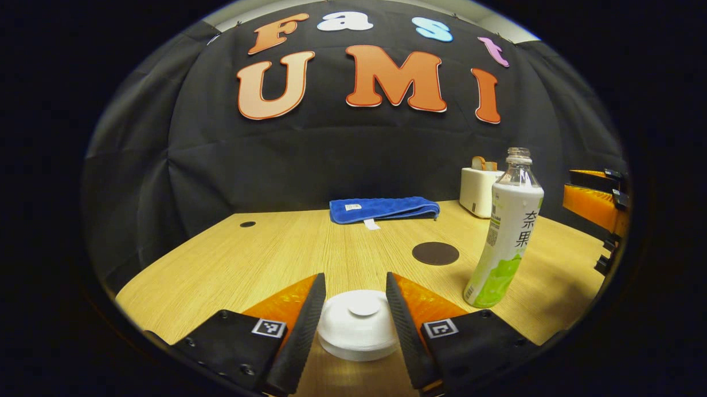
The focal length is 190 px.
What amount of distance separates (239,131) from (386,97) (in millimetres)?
541

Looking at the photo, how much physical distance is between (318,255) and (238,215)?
1.594 feet

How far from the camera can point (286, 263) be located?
0.323 m

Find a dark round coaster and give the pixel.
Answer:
(435,254)

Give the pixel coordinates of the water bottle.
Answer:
(506, 232)

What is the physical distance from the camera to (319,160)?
0.617 metres

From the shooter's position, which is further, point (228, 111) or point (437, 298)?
point (228, 111)

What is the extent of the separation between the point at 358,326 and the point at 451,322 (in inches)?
3.06

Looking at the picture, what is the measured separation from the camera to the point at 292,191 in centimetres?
65.6

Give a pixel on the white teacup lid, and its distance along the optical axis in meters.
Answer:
(358, 325), 0.108 meters

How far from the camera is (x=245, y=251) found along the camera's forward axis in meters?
0.356

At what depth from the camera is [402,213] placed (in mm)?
553

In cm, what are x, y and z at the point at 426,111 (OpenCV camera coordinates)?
(25.3, -34.5, 53.6)

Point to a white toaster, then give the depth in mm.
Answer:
[476, 191], 468 mm

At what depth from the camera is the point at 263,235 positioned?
46.2 centimetres

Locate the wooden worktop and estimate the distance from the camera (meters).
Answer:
(262, 254), 0.355 meters

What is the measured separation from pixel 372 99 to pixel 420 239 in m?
0.515

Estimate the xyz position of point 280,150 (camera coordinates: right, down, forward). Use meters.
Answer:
(-0.258, -0.191, 0.593)

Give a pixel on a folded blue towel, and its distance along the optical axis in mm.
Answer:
(384, 209), 571 mm

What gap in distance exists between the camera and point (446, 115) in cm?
52.9

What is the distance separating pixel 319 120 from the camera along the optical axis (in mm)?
563

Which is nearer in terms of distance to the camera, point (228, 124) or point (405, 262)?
point (405, 262)

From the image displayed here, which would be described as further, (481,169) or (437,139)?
(437,139)
